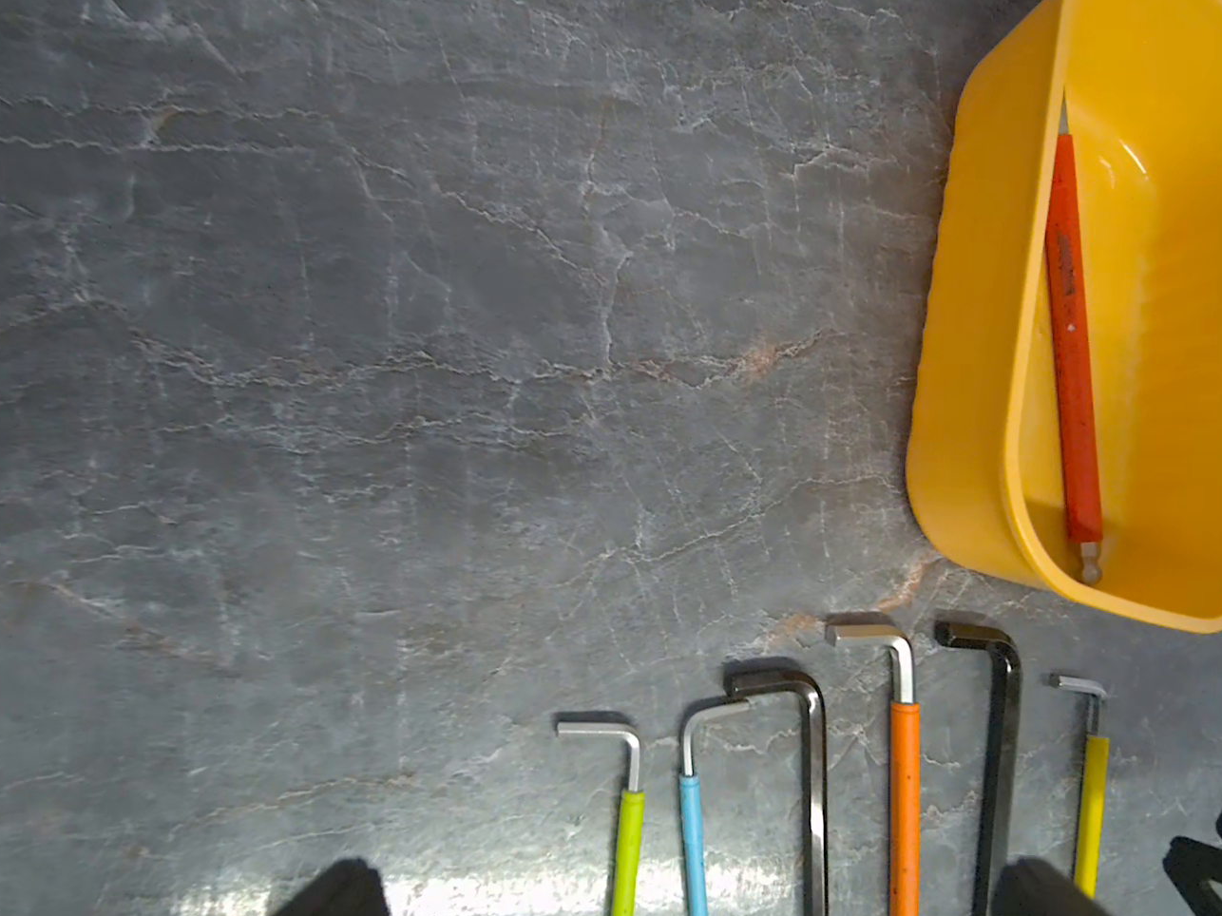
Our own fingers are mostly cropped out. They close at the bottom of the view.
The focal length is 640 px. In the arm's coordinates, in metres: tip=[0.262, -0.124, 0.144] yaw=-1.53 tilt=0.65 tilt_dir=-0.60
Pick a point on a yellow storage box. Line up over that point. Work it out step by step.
Yellow storage box: pixel (1186, 113)
Where the gripper would land: (516, 706)
Offset right in the image ≈ 0.302 m
Offset up in the image ≈ 0.242 m
Image right, in the arm's axes = (cos(yaw), sin(yaw)) = (cos(-1.53), sin(-1.53)) = (0.041, -0.999)
Image up, in the arm's axes = (-sin(yaw), cos(yaw)) = (0.999, 0.041)
Move = offset right × image right + offset up × image up = 0.302 × (0.041, -0.999) + 0.242 × (0.999, 0.041) = (0.254, -0.292) m
Target = tip + move = (0.262, -0.124) + (0.254, -0.292) = (0.516, -0.416) m
Distance to move = √(0.254² + (-0.292)²) = 0.387 m
Lined up before the move (within 0.02 m)? 0.387 ≥ 0.02, so no
